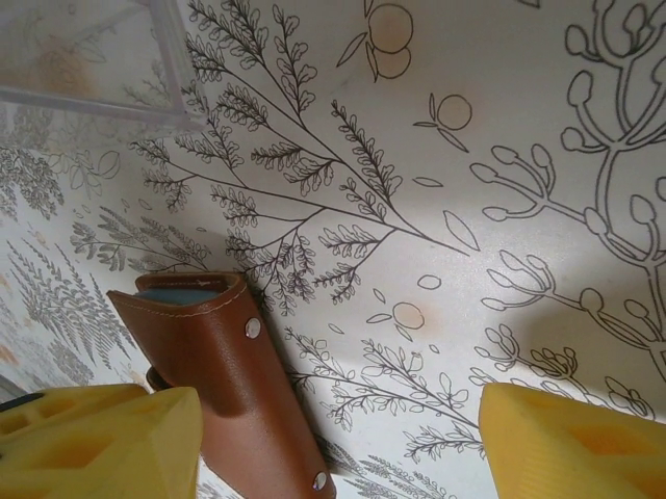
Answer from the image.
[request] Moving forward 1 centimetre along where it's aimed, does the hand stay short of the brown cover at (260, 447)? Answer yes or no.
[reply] Yes.
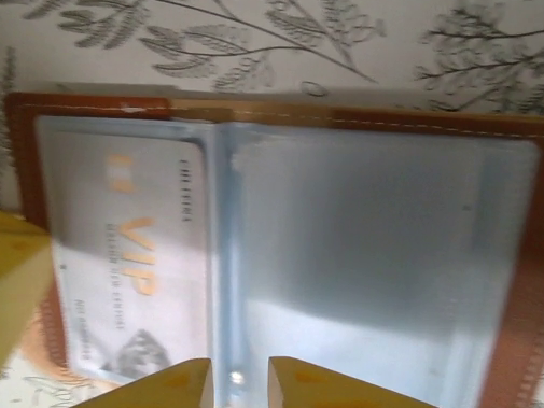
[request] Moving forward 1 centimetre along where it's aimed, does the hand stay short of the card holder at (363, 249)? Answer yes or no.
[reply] Yes.
